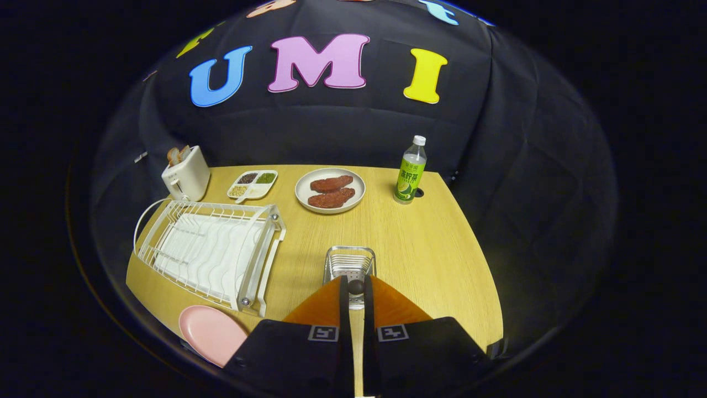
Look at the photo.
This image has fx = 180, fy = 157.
1. Compare the divided condiment dish at x=253, y=183 with the white dish rack at x=210, y=249: which one is closer to the camera?
I'd say the white dish rack.
2. Give me the depth of point x=444, y=80. [cm]
48.4 centimetres.
3. Am I right that point x=257, y=199 is closer to the camera than point x=475, y=282, or not? (yes/no)
No.
